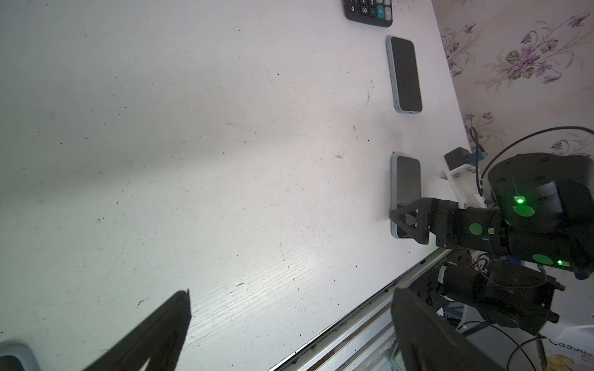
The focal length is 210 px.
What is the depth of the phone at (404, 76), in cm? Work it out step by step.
Physical size ≈ 15.2 cm
Opposite edges: (399, 38), (409, 113)
Size in pixels = √((409 - 399)² + (113 - 38)²) = 76 px
Distance from the camera = focal length · physical size / size in pixels = 210 · 15.2 / 76 = 42.0 cm
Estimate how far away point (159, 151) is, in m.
0.252
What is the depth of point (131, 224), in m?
0.234
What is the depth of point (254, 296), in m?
0.282
